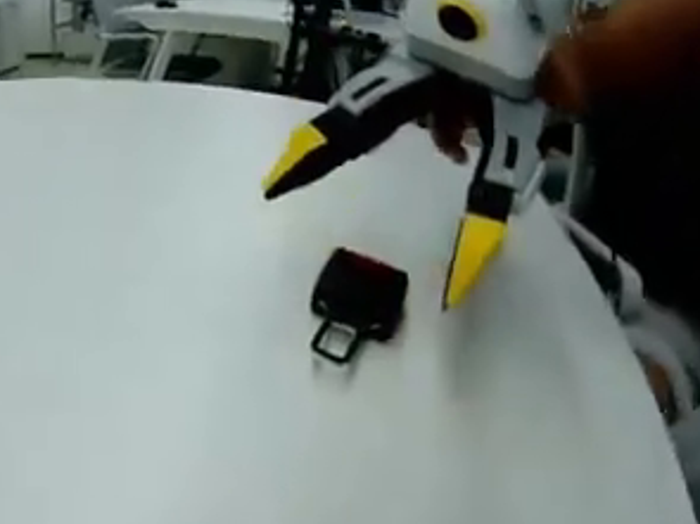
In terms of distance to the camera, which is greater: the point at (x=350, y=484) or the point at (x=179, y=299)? point at (x=179, y=299)
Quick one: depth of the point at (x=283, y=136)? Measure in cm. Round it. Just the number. 56
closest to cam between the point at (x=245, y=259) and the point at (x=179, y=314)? point at (x=179, y=314)
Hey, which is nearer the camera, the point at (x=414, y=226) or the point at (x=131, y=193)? point at (x=131, y=193)
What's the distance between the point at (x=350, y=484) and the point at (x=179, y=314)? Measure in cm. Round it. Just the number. 13
